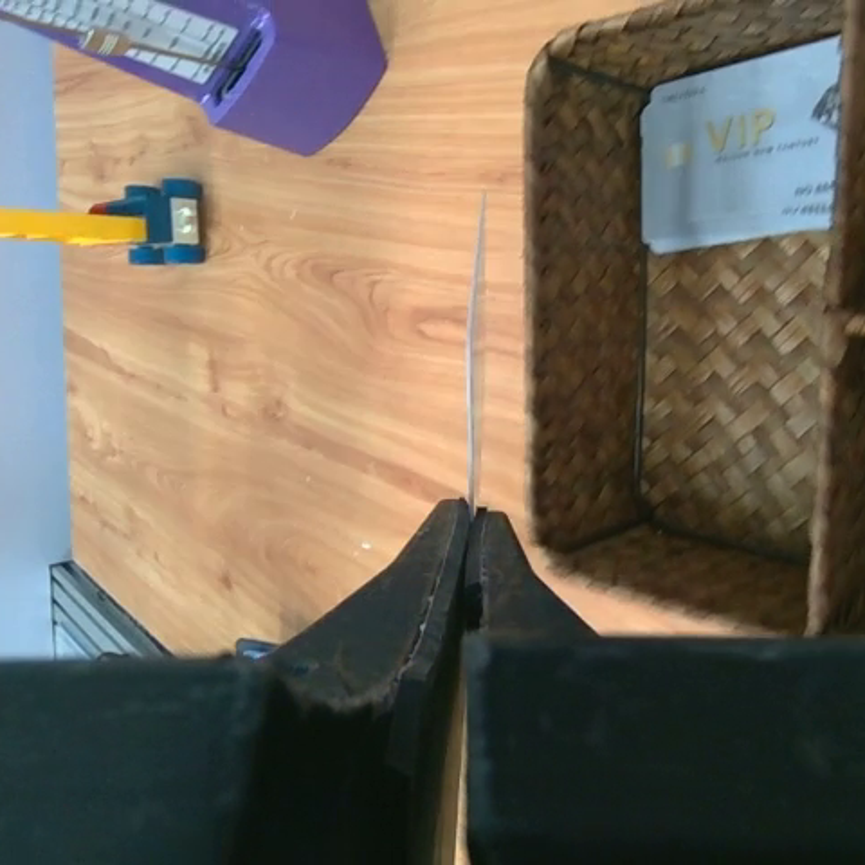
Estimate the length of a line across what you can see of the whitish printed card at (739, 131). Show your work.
Physical size ≈ 6.3 cm
Endpoints: (729, 64), (755, 237)
Apparent size = √((755 - 729)² + (237 - 64)²) = 175 px
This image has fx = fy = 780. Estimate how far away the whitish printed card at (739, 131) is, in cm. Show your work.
Depth = focal length · physical size / apparent size = 780 · 6.3 / 175 = 28.1 cm
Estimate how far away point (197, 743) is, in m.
0.032
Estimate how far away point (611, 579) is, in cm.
27.7
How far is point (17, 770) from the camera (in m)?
0.031
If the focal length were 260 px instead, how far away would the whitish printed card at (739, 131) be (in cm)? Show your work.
Depth = focal length · physical size / apparent size = 260 · 6.3 / 175 = 9.4 cm
